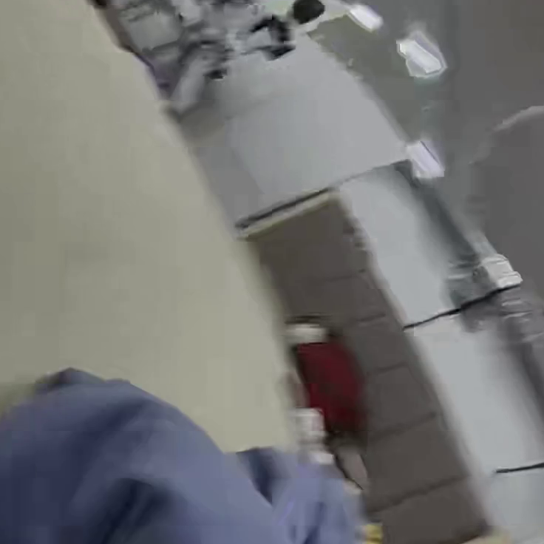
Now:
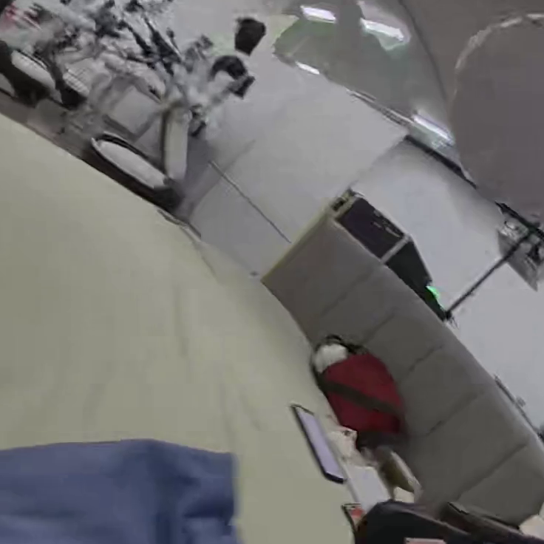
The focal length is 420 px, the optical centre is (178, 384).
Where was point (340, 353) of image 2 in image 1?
[314, 336]
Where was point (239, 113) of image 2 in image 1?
[261, 73]
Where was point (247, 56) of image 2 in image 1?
[297, 26]
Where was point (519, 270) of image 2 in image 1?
[463, 318]
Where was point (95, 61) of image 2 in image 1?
out of view
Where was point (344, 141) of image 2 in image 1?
[351, 139]
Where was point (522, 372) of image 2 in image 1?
hidden
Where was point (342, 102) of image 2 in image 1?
[364, 103]
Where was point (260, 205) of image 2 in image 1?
[246, 167]
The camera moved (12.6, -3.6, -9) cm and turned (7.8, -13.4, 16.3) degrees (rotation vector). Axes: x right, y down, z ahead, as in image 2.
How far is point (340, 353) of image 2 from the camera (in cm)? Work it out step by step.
Same point in image 1: (314, 336)
Lens distortion: too large to triangulate
Estimated depth ~ 103.8 cm
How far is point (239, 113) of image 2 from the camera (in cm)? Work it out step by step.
Same point in image 1: (261, 73)
Lens distortion: too large to triangulate
Estimated depth ~ 322.2 cm
